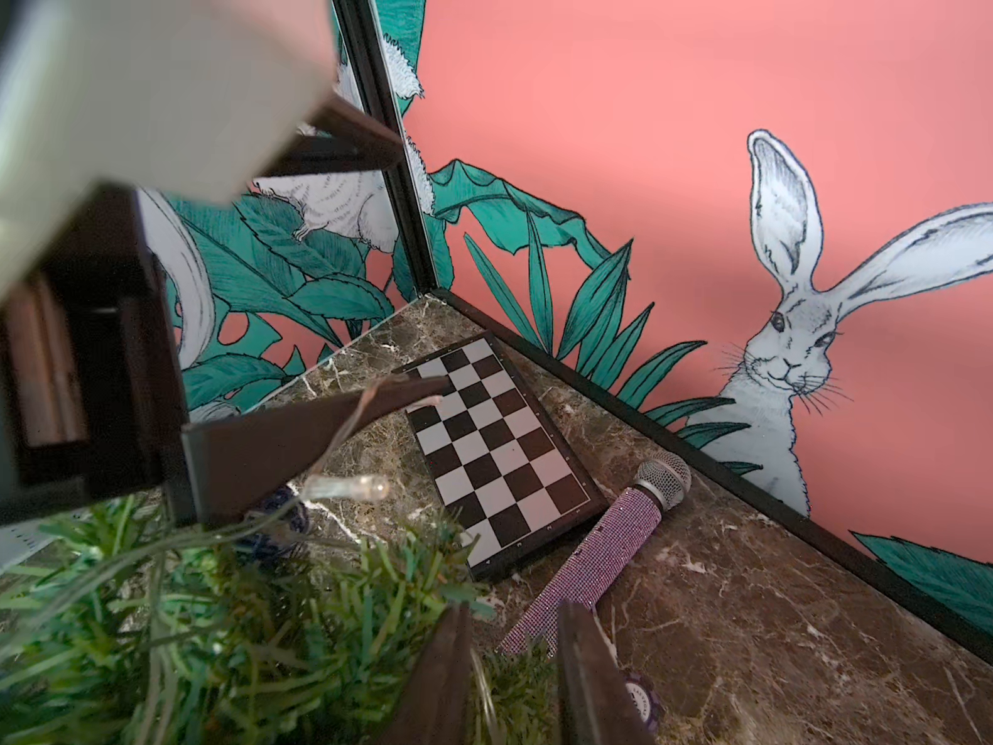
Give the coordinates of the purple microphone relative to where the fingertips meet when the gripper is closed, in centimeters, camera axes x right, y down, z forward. (10.4, 6.8, 28.3)
